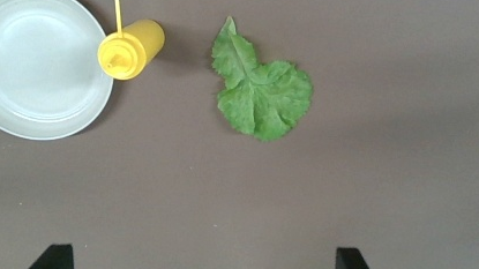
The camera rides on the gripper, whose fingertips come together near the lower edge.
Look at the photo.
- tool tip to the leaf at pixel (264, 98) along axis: 43 cm
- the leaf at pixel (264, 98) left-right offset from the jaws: right by 5 cm
